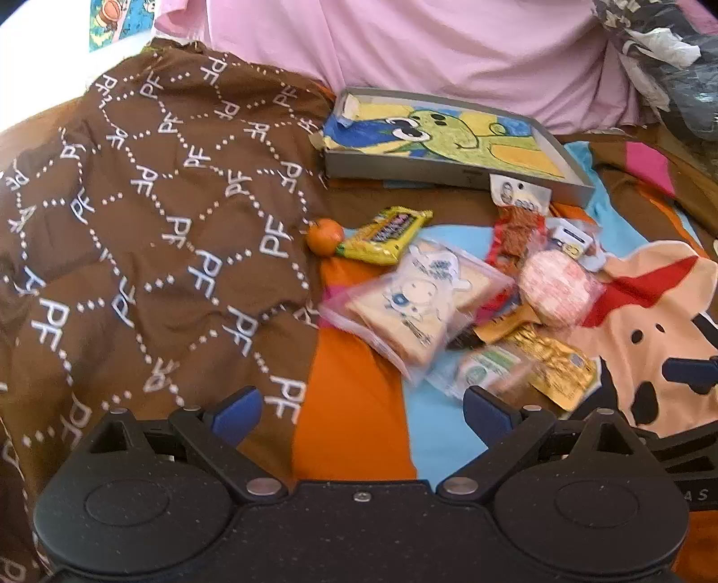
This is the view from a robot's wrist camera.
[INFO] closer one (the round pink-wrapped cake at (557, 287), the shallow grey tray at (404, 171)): the round pink-wrapped cake
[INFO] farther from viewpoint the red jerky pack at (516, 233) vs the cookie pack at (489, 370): the red jerky pack
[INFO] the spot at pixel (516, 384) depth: 200 mm
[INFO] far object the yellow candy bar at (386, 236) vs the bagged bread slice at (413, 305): the yellow candy bar
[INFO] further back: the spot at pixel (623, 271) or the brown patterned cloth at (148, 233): the spot at pixel (623, 271)
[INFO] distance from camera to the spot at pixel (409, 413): 217 mm
